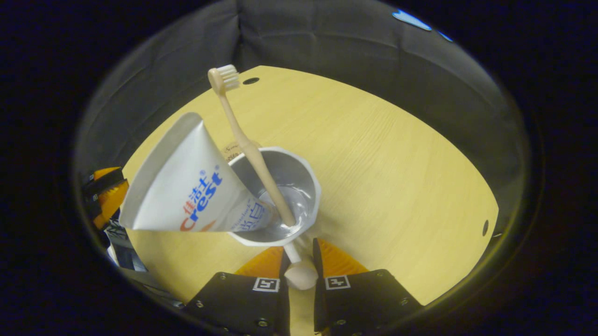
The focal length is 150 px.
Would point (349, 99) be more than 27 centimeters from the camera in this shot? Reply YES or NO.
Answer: YES
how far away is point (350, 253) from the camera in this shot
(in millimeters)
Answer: 173 millimeters
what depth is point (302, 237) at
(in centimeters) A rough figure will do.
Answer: 19 centimeters
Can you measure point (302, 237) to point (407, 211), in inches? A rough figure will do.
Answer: 7 inches
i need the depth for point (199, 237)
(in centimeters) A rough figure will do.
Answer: 20 centimeters
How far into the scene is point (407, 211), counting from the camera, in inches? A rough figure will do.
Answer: 8 inches
